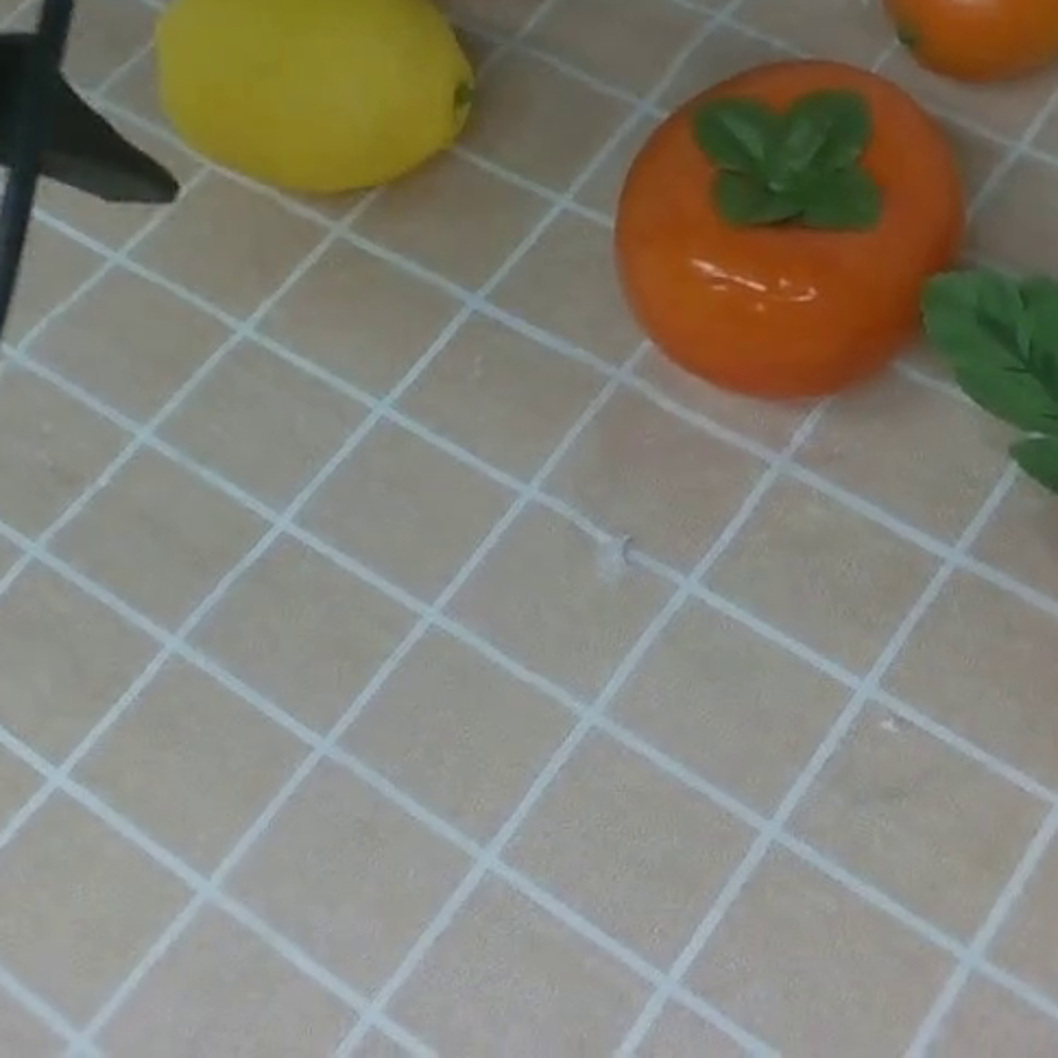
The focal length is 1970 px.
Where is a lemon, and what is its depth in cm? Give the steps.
Position in the image: (315, 73)
Opposite edges: (165, 11), (461, 130)
Size in the image = √((461 − 165)² + (130 − 11)²) = 319 px
Physical size ≈ 8.5 cm
Depth = focal length × physical size / size in the image = 1970 × 8.5 / 319 = 52.5 cm
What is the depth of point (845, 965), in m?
0.408
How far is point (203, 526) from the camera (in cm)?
49.1
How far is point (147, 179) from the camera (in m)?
0.451
